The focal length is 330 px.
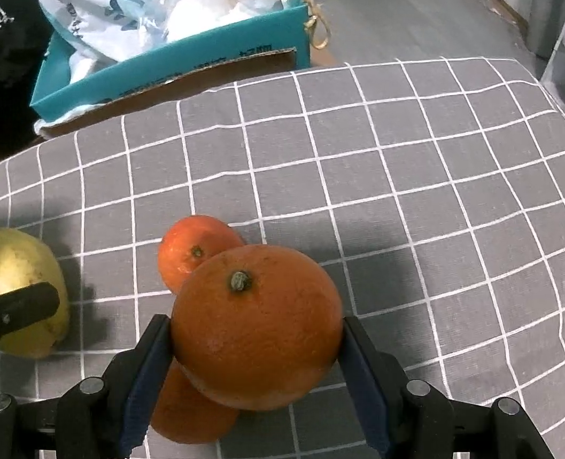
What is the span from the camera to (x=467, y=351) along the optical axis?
146 millimetres

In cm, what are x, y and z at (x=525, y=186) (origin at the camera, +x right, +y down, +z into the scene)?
(16.0, -2.9, 17.2)

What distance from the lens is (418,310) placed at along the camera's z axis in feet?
0.528

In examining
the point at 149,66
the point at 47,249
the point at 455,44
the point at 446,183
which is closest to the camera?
the point at 47,249

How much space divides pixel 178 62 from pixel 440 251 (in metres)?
0.319

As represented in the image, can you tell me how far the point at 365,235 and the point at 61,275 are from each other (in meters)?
0.180

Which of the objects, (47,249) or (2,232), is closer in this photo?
(2,232)

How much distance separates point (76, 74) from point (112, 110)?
115 mm

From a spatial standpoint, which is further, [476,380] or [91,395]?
[476,380]

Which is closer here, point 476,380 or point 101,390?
point 101,390

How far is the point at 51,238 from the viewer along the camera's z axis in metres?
0.193

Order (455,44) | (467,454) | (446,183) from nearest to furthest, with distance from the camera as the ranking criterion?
(467,454) < (446,183) < (455,44)

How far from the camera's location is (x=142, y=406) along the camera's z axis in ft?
0.237

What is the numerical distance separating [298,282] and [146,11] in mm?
406

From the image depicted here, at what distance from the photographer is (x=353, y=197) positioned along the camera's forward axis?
0.190 metres

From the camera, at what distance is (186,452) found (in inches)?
5.43

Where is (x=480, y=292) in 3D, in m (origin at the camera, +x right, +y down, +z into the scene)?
(0.111, 0.034, 0.158)

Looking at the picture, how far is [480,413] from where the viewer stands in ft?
0.218

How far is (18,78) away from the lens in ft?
1.340

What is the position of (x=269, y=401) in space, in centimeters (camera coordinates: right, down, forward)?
(-0.3, 5.4, 9.3)

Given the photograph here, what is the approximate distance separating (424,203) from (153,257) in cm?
16.5

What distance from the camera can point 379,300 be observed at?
0.546 ft

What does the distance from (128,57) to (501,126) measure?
0.402 metres
